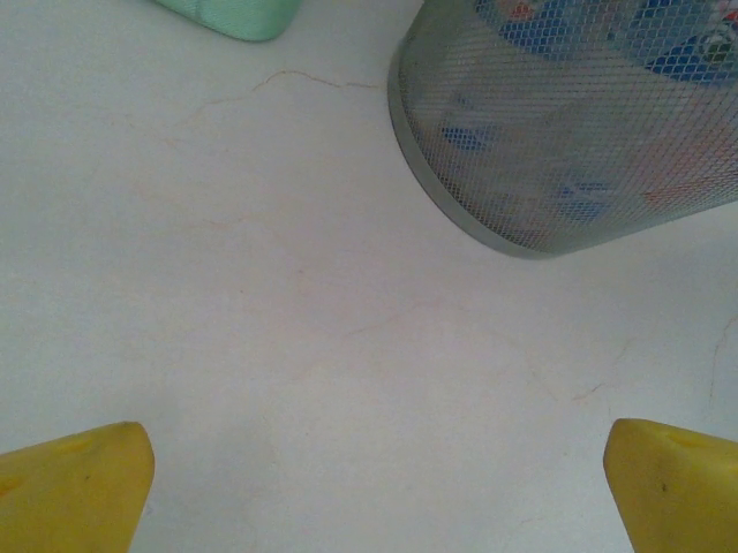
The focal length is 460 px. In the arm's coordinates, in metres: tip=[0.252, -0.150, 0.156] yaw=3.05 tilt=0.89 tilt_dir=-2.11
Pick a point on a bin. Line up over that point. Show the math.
Bin: at (555, 150)
Where the gripper would land: (239, 437)
Offset right in the image ≈ 0.125 m
Offset up in the image ≈ 0.134 m
Image right, in the arm's axes = (cos(yaw), sin(yaw)) = (cos(3.05), sin(3.05)) = (-0.996, 0.091)
Image up, in the arm's axes = (-sin(yaw), cos(yaw)) = (-0.091, -0.996)
Move = offset right × image right + offset up × image up = 0.125 × (-0.996, 0.091) + 0.134 × (-0.091, -0.996) = (-0.137, -0.122) m
Goal = tip + move = (0.252, -0.150) + (-0.137, -0.122) = (0.115, -0.272) m
Length of the move = √((-0.137)² + (-0.122)²) = 0.183 m
Lined up before moving (within 0.02 m)? 0.183 ≥ 0.02, so no
